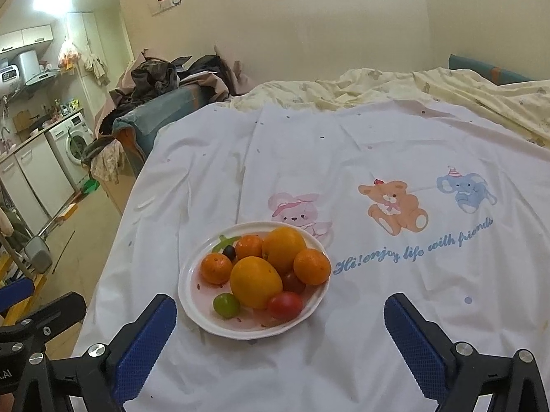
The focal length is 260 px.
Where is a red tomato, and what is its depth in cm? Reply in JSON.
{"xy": [284, 306], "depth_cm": 26.0}
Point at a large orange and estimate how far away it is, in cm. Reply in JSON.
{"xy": [254, 280], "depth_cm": 27.3}
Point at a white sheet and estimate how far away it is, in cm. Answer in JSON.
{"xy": [325, 395], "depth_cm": 19.8}
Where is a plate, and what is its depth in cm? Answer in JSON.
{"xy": [252, 324], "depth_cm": 28.1}
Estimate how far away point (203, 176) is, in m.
0.543
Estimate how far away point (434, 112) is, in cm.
65.1
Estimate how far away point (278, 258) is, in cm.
31.1
